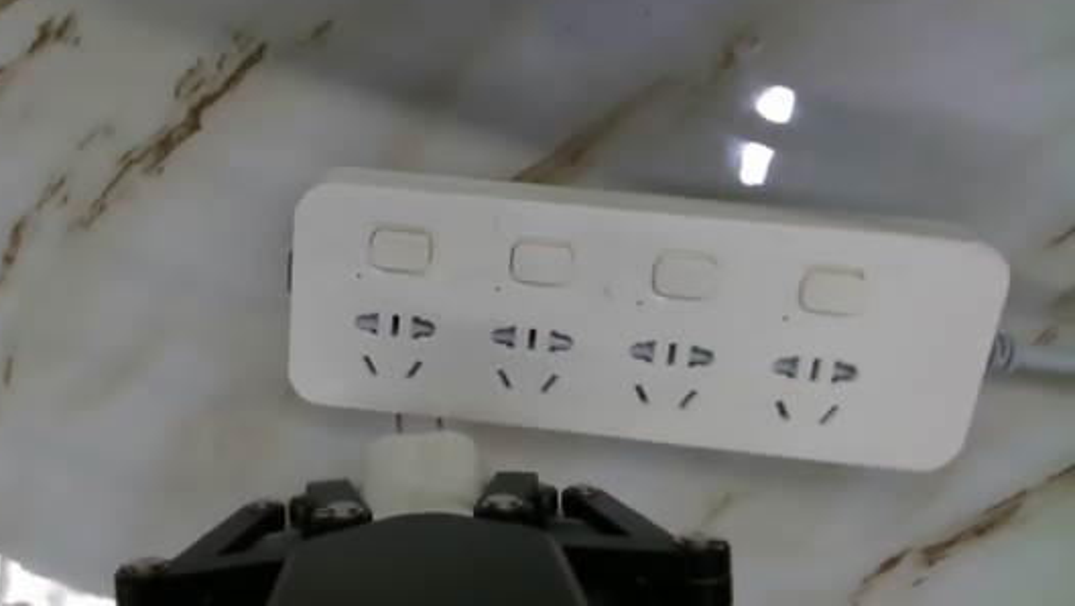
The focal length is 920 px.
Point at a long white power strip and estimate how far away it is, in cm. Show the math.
Position in the image: (693, 322)
Edge pixels: (293, 285), (988, 352)
Apparent size = √((988 − 293)² + (352 − 285)²) = 698 px
Physical size ≈ 20.7 cm
Distance from the camera = focal length × physical size ÷ apparent size = 920 × 20.7 ÷ 698 = 27.3 cm
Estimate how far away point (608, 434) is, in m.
0.289
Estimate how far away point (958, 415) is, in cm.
27.7
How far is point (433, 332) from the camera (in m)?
0.282
